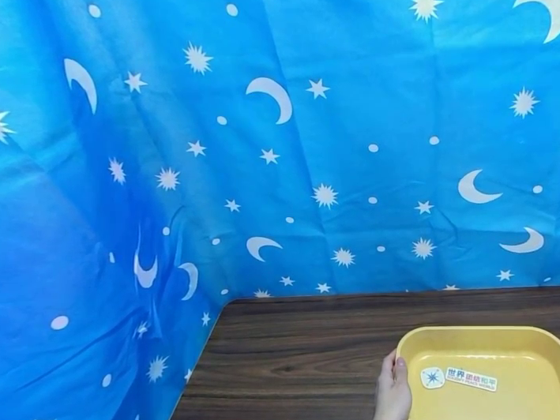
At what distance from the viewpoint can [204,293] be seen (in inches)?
31.06

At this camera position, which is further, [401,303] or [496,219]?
[401,303]

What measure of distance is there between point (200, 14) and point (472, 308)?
662 millimetres

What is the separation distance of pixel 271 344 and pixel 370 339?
182 mm

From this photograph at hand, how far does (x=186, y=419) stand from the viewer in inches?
26.39

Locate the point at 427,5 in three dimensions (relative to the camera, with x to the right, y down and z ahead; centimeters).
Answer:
(16.4, -26.0, 41.0)

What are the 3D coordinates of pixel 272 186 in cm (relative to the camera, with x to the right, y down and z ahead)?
(-1.0, -4.2, 65.3)

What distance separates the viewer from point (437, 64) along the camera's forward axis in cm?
44.1

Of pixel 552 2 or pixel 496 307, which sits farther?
pixel 496 307

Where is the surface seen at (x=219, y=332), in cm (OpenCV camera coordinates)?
(-11.4, 26.9, 82.9)

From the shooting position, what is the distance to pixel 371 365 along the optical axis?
2.072 ft

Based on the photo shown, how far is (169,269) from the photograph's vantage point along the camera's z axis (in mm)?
692

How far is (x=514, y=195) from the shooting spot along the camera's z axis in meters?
0.54

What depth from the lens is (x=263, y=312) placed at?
817 mm

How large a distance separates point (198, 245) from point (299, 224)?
7.31 inches

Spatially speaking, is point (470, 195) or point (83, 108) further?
point (470, 195)

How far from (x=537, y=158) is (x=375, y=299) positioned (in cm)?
41.7

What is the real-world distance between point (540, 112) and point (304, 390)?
58.4cm

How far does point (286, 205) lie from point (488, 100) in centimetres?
36.7

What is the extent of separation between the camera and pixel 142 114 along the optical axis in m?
0.60

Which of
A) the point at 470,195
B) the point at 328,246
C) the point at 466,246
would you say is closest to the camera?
the point at 470,195

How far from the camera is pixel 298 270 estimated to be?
2.519ft

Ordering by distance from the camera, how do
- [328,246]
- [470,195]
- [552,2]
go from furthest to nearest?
1. [328,246]
2. [470,195]
3. [552,2]
